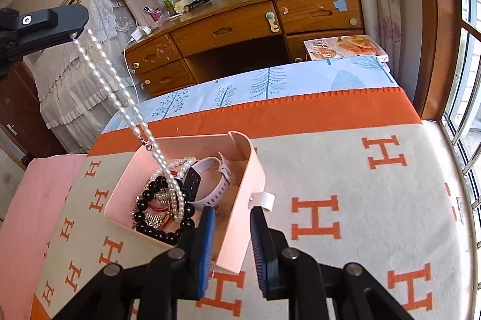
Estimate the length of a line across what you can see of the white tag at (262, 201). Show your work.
Real span ≈ 2.2 cm
Endpoints: (249, 199), (274, 203)
Apparent span = √((274 − 249)² + (203 − 199)²) = 25 px
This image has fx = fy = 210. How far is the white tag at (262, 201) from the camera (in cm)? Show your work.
Distance from the camera = focal length × real span ÷ apparent span = 210 × 2.2 ÷ 25 = 18.5 cm
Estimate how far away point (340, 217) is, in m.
0.173
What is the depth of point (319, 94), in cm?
28.0
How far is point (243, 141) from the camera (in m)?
0.220
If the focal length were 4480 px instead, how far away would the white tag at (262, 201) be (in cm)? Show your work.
Distance from the camera = focal length × real span ÷ apparent span = 4480 × 2.2 ÷ 25 = 394.2 cm
